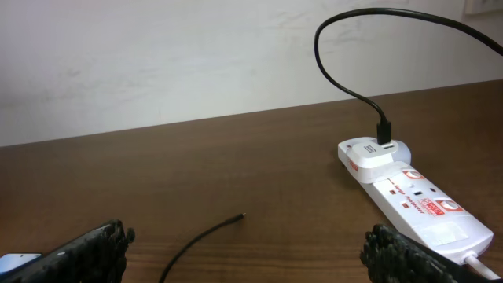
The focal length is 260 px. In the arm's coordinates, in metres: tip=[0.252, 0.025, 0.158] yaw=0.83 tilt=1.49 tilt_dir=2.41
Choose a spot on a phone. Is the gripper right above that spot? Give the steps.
Phone: pixel (12, 260)
Going straight down, the gripper lands: below the picture
Gap right in the picture ~ -0.359 m
Gap up in the picture ~ 0.153 m
Picture right, in the arm's axes = (cos(yaw), sin(yaw)) = (cos(0.83), sin(0.83)) = (0.675, 0.738)
Picture up, in the arm's axes = (-sin(yaw), cos(yaw)) = (-0.738, 0.675)
Move = gap right * picture right + gap up * picture up = -0.359 * (0.675, 0.738) + 0.153 * (-0.738, 0.675) = (-0.355, -0.162) m
Goal = tip + move = (0.252, 0.025) + (-0.355, -0.162) = (-0.103, -0.137) m
Distance to move = sqrt((-0.355)**2 + (-0.162)**2) = 0.390 m
Lined up (within 0.02 m)? 0.390 >= 0.02, so no
